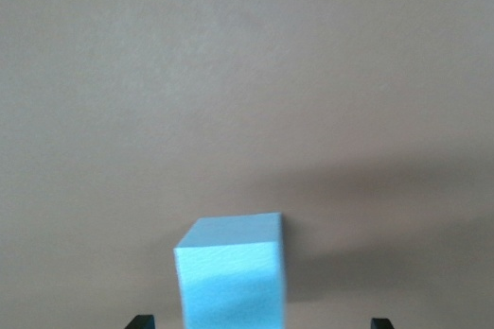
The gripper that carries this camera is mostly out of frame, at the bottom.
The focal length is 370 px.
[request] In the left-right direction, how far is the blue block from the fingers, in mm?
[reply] left by 22
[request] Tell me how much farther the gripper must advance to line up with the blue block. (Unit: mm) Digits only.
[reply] 39
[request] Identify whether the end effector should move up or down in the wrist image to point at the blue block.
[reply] up
